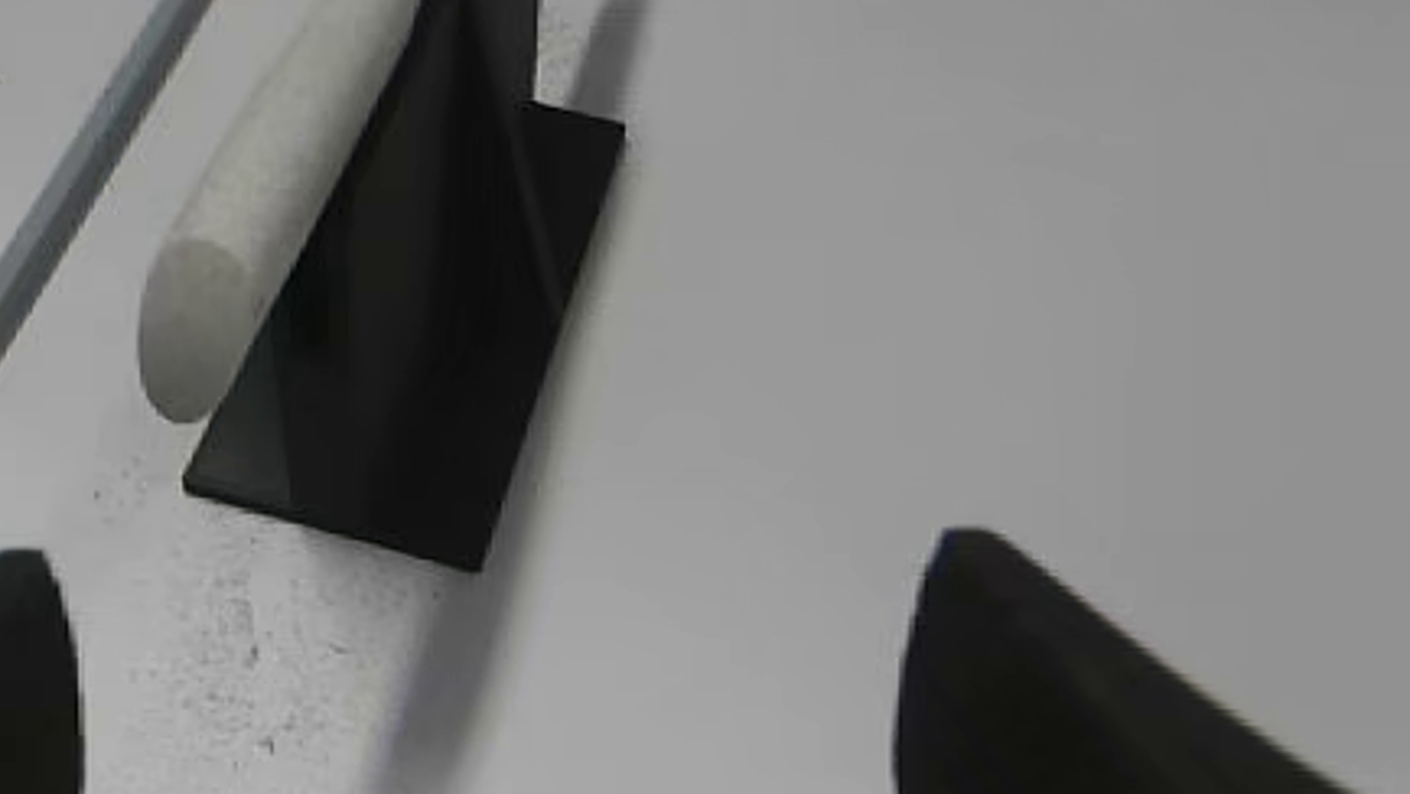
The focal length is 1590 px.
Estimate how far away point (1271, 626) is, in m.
0.388
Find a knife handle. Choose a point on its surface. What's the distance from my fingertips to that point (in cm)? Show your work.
Where the fingertips would meet: at (501, 671), depth: about 12.1 cm
Knife handle: at (245, 219), depth: about 25.8 cm
Forward = object depth - fingertip depth = 25.8 - 12.1 = 13.7 cm
Right of the fingertips: about -4.3 cm
Down from the fingertips: about -4.4 cm
Total distance = sqrt(forward^2 + right^2 + down^2) = sqrt(13.7^2 + (-4.3)^2 + (-4.4)^2) = 15.0 cm
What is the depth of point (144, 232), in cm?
44.9
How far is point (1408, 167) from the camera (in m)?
0.479
